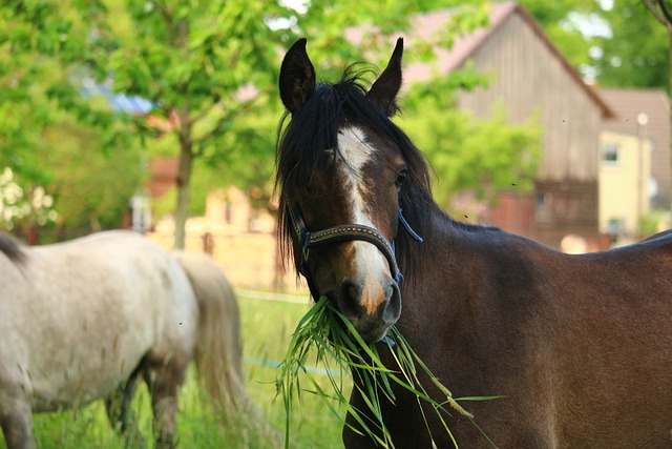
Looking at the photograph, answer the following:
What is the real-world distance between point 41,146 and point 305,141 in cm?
3450

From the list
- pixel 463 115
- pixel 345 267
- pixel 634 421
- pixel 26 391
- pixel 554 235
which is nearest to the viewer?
pixel 345 267

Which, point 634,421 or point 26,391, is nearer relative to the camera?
point 634,421

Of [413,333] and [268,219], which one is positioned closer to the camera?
[413,333]

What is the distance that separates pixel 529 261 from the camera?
22.4 feet

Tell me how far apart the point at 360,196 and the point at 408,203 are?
64cm

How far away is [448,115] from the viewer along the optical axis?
5239 centimetres

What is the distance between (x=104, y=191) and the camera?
152 ft

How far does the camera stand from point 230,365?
42.7ft

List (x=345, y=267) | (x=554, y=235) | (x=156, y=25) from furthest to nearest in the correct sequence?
(x=554, y=235) → (x=156, y=25) → (x=345, y=267)

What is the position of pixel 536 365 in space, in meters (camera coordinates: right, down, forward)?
(0.73, 0.51, 6.36)

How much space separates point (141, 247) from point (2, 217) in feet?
96.2

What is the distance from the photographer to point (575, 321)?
664 cm

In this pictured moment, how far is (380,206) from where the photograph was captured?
5.94m

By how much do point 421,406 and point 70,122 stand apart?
3798 centimetres

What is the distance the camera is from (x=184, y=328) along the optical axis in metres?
12.7

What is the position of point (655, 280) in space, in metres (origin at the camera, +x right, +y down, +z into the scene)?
(1.29, 0.22, 7.08)

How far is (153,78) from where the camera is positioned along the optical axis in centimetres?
1726

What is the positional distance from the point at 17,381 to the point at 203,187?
4169 cm

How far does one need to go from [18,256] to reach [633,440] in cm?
524

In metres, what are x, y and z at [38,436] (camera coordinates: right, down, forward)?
(-1.72, 1.22, 10.13)

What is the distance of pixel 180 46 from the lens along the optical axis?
18944mm

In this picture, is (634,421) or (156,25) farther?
(156,25)
